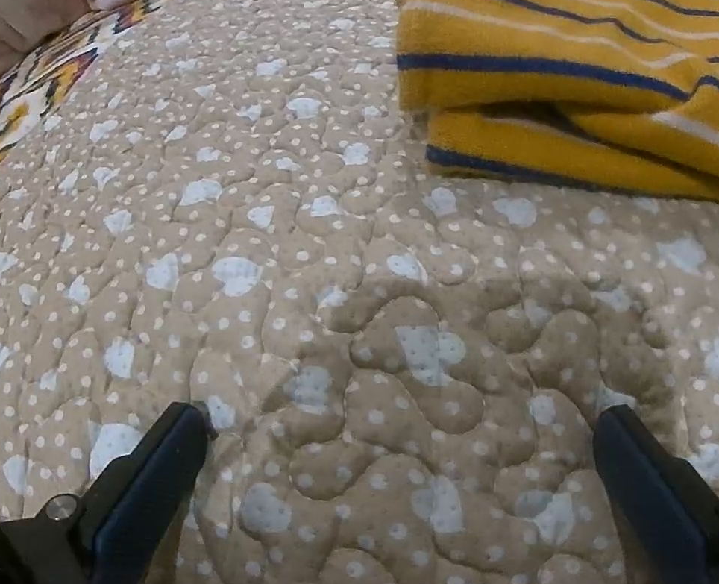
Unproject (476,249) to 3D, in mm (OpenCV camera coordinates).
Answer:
(36, -13, 139)

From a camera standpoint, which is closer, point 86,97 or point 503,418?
point 503,418

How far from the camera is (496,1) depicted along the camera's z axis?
140 mm

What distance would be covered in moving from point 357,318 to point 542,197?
0.256 feet

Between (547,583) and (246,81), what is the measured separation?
9.58 inches

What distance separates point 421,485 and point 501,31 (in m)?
0.139

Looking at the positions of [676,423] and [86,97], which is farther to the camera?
[86,97]

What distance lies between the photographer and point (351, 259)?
0.461ft

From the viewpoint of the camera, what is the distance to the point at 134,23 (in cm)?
33.1

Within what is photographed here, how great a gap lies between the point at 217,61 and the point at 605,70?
8.22 inches

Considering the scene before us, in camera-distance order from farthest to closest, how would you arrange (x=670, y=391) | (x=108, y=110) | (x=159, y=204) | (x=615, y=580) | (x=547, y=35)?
(x=108, y=110)
(x=159, y=204)
(x=547, y=35)
(x=670, y=391)
(x=615, y=580)

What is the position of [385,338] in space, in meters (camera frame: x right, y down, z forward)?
(0.007, 0.013, 0.123)

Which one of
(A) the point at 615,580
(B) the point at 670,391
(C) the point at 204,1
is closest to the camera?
(A) the point at 615,580

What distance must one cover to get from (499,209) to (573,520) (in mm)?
101

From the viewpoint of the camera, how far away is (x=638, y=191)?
14.5cm

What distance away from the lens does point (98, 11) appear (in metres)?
0.404

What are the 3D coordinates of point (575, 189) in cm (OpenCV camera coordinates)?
(7.7, -3.6, 14.8)

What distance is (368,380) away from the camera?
116 mm

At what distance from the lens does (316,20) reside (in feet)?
0.851

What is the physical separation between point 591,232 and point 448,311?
5.8 cm

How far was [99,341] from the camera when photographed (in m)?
0.128

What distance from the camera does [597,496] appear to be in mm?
91

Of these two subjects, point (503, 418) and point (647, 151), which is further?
point (647, 151)
